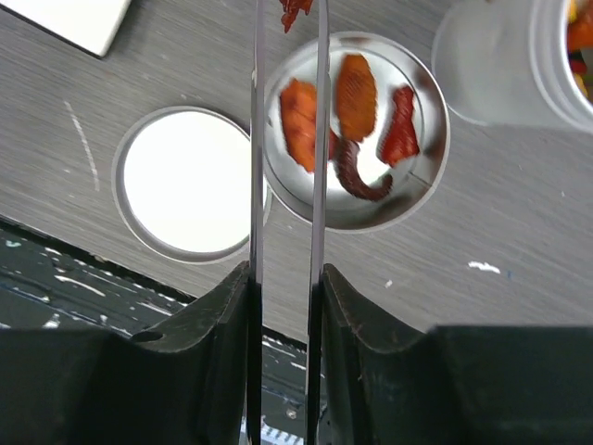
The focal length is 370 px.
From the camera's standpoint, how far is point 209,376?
0.062 meters

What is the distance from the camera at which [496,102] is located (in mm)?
221

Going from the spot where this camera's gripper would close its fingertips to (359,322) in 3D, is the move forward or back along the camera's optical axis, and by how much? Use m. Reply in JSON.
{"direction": "back", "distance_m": 0.064}

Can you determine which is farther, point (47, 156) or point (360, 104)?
point (47, 156)

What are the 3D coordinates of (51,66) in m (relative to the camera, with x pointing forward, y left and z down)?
(0.299, 0.200, -0.133)

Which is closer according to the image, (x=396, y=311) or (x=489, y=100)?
(x=489, y=100)

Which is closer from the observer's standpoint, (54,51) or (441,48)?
(441,48)

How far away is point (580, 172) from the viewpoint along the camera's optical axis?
1.034ft

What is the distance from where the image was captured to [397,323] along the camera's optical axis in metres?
0.084

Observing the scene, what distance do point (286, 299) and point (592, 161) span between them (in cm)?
29.9

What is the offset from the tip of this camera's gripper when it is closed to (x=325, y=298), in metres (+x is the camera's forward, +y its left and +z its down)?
(-0.043, -0.012, 0.003)

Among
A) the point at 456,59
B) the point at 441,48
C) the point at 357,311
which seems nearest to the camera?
the point at 357,311

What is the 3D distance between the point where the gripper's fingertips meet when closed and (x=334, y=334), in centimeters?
6.9

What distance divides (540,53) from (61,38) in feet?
1.033

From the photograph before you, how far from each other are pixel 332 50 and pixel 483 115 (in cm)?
12.5

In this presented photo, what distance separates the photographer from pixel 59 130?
315 mm

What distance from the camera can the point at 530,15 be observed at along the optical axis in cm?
16.5

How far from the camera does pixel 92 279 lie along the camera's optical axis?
35.8 cm

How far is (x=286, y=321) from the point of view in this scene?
14.47 inches

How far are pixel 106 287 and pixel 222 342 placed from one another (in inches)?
13.25

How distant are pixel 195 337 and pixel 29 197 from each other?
34.9 cm

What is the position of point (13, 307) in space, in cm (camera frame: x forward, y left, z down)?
(36.5, 28.2, 8.2)

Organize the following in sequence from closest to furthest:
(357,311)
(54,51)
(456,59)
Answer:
1. (357,311)
2. (456,59)
3. (54,51)

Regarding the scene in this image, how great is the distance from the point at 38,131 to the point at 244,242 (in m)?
0.205

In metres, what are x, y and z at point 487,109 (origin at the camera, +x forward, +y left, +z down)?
(0.240, -0.131, -0.078)

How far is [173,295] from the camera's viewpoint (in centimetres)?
36.3

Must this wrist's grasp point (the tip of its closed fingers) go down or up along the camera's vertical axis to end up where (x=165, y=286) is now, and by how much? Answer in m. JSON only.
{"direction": "down", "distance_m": 0.042}
